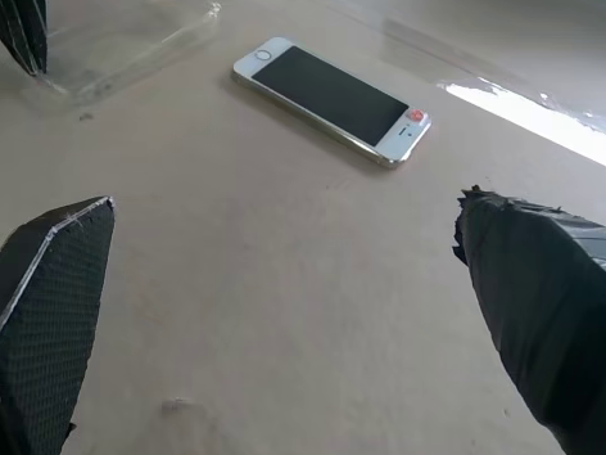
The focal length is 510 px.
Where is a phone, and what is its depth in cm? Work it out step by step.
Pixel: (334, 99)
Opposite edges: (245, 55), (415, 145)
Size in pixels = √((415 − 245)² + (145 − 55)²) = 192 px
Real size ≈ 11.7 cm
Depth = focal length × real size / size in pixels = 510 × 11.7 / 192 = 31.1 cm
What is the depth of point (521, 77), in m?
0.334
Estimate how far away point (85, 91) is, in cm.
29.2
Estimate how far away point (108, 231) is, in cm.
10.0
